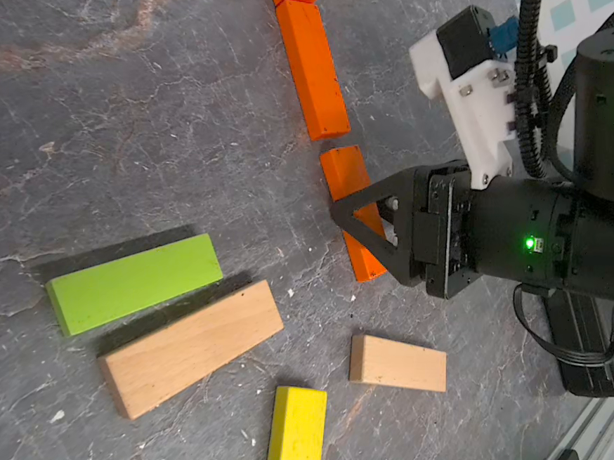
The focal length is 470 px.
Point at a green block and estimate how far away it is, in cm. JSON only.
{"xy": [99, 293], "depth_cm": 21.0}
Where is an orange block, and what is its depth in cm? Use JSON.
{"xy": [343, 162], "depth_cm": 33.2}
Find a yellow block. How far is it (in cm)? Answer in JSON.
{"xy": [301, 405], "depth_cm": 27.2}
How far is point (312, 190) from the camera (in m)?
0.323
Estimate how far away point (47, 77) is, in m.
0.220
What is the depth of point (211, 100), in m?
0.279
